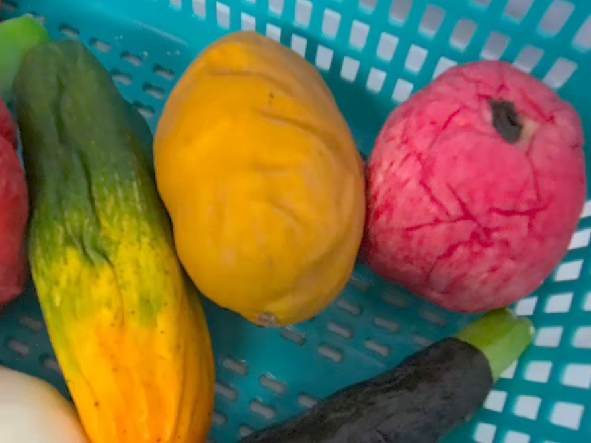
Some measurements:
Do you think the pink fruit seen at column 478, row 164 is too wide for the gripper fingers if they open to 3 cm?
yes
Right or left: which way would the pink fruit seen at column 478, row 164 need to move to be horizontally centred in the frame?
left
